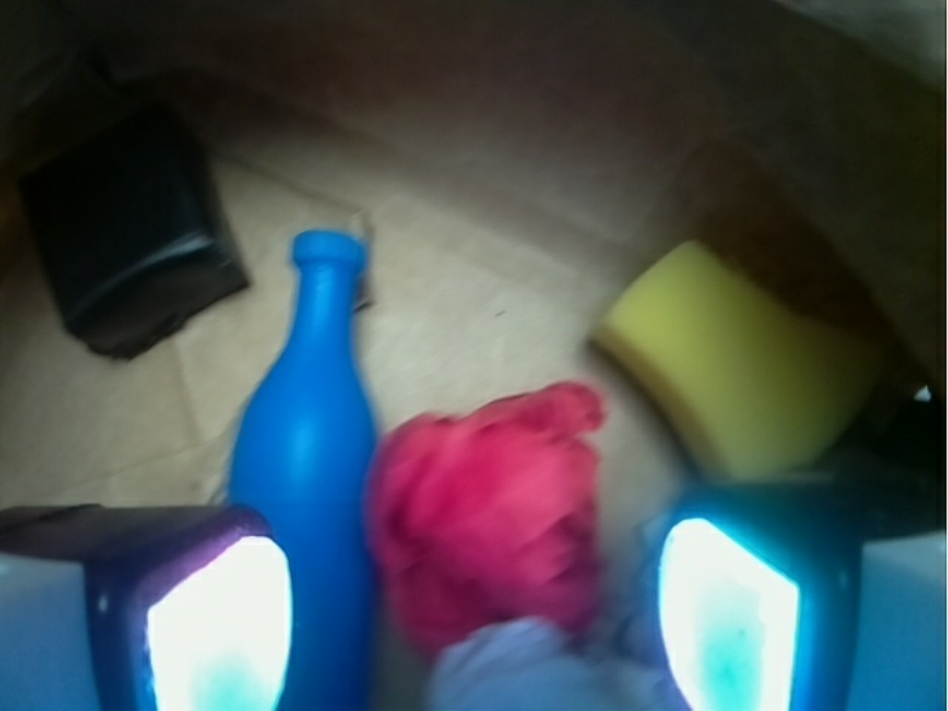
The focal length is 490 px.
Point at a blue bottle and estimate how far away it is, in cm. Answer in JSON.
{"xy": [304, 448], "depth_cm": 9.6}
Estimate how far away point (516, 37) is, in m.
0.11
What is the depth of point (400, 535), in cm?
8.5
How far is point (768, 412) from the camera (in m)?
0.10
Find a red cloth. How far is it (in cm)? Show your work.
Pixel: (482, 496)
Opposite edges: (476, 413), (510, 617)
Apparent span = √((510 − 476)² + (617 − 413)²) = 207 px
Actual span ≈ 3.5 cm
Depth = focal length × actual span / apparent span = 490 × 3.5 / 207 = 8.3 cm
